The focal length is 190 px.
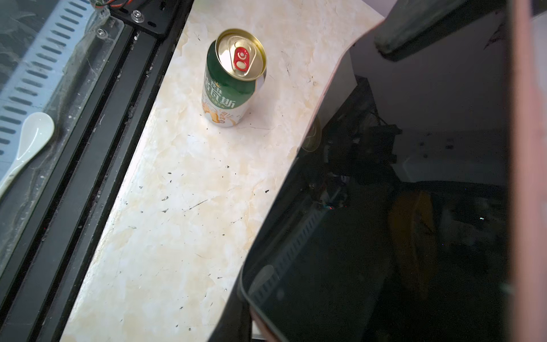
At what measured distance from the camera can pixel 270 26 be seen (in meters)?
0.363

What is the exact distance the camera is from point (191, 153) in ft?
0.884

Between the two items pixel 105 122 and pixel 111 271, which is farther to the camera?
pixel 105 122

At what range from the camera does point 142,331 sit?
216mm

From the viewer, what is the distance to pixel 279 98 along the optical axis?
13.42 inches

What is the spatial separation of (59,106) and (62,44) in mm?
75

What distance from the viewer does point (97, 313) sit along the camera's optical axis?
0.673 feet

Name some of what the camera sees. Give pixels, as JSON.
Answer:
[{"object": "phone", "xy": [384, 236]}]

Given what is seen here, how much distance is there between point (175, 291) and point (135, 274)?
50 millimetres

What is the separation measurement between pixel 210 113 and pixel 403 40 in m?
0.224

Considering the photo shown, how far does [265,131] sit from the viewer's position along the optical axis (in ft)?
1.043

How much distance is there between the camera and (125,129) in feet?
0.823

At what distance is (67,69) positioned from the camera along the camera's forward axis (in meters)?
0.230

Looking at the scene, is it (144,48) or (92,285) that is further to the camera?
(144,48)

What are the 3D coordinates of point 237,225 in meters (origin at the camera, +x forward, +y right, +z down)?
(0.275, -0.042, 0.081)

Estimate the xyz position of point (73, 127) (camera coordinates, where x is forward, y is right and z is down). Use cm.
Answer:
(22.4, -22.6, -4.1)

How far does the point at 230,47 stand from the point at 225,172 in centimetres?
15.2
